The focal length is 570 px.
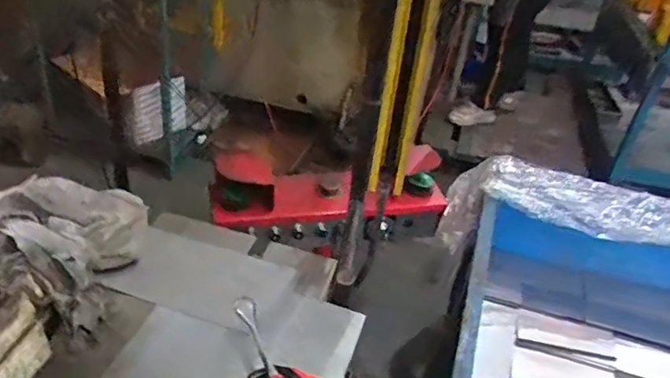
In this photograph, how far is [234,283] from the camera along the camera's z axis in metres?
0.788

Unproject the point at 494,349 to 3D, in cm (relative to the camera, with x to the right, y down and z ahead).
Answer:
(43.1, 43.3, 153.6)

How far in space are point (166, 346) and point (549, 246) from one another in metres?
1.300

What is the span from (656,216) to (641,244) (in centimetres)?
10.2

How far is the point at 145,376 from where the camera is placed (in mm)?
652

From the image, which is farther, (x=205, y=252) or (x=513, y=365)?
(x=513, y=365)

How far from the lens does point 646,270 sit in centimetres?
171.7

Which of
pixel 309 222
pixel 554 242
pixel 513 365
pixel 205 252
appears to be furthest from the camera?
pixel 554 242

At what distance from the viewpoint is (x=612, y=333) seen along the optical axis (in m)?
1.620

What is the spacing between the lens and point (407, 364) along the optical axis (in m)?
1.859

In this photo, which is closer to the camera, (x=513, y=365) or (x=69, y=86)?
(x=513, y=365)

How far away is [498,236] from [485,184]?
169 mm

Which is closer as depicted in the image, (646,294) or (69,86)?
(646,294)

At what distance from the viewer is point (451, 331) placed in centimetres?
182.8

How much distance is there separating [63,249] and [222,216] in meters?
0.578

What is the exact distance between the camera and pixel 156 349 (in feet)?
2.232

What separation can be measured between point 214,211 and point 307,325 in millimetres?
626

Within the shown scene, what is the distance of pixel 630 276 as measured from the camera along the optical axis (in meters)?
1.714

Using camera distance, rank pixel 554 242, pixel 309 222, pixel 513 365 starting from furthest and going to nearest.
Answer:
1. pixel 554 242
2. pixel 513 365
3. pixel 309 222

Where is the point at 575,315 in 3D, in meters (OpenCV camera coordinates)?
(0.700, 0.368, 1.654)

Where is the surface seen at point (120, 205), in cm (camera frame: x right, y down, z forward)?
(-31.6, 2.4, 83.7)

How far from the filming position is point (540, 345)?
1.575 meters

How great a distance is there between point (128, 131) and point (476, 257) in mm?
1796
